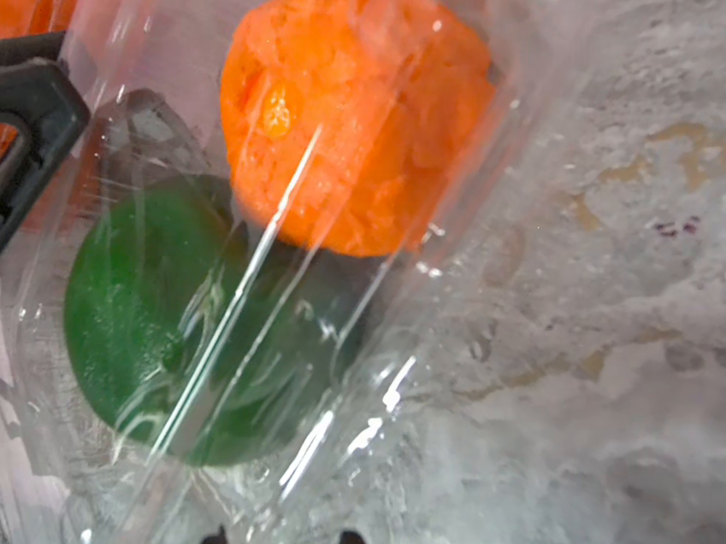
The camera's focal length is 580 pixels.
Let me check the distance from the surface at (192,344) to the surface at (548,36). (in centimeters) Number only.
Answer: 10.8
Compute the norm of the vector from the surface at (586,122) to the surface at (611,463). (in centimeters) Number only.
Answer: 6.7
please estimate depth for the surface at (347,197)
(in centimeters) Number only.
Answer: 12.1
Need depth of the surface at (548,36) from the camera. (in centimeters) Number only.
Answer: 14.3
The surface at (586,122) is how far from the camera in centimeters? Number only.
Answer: 13.6
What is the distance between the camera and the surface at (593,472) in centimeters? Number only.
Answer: 13.0
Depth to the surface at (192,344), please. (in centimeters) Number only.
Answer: 13.2
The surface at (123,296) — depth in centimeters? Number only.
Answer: 13.0
